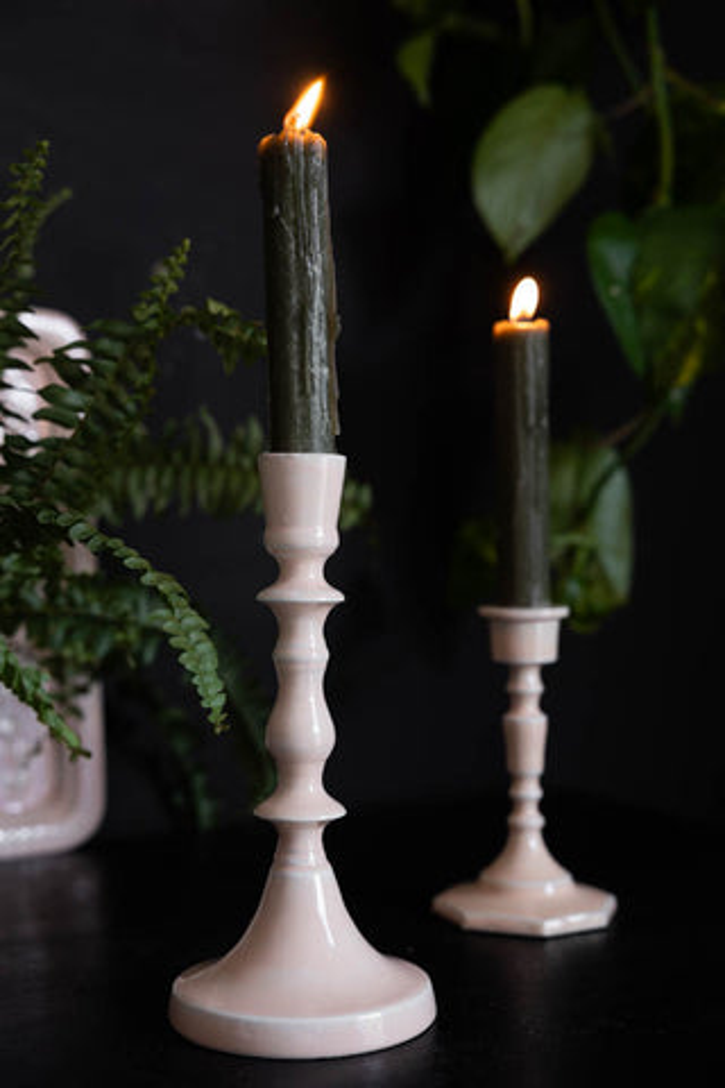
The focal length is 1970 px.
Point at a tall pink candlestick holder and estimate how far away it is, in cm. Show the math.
Location: (302, 894)
Endpoints: (302, 454), (302, 1057)
Apparent size = 1057 - 454 = 603 px
Physical size: about 20.3 cm
Distance from the camera = focal length * physical size / apparent size = 1970 * 20.3 / 603 = 66.3 cm
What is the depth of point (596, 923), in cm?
80.5
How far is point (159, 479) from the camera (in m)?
0.961
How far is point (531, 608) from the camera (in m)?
0.827
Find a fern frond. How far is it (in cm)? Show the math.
Location: (166, 617)
Endpoints: (39, 506), (225, 719)
Apparent size = sqrt((225 - 39)^2 + (719 - 506)^2) = 283 px
Physical size: about 9.5 cm
Distance from the camera = focal length * physical size / apparent size = 1970 * 9.5 / 283 = 66.1 cm
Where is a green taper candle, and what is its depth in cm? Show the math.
Location: (300, 284)
Endpoints: (295, 103), (304, 452)
Apparent size = sqrt((304 - 295)^2 + (452 - 103)^2) = 349 px
Physical size: about 11.7 cm
Distance from the camera = focal length * physical size / apparent size = 1970 * 11.7 / 349 = 66.0 cm
